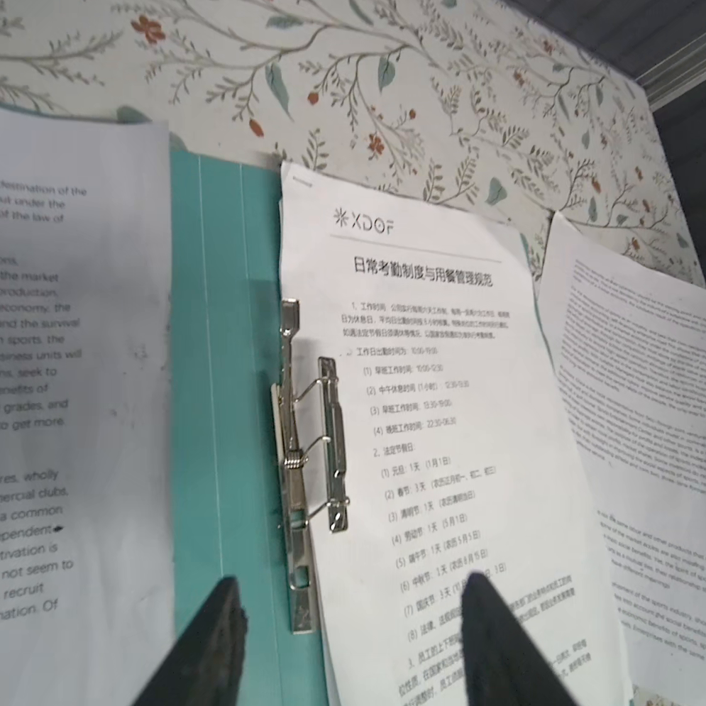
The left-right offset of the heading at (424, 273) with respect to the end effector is 4.9 cm to the right.
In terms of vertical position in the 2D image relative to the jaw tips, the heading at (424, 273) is further up.
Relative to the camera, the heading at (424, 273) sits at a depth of 29.3 cm.
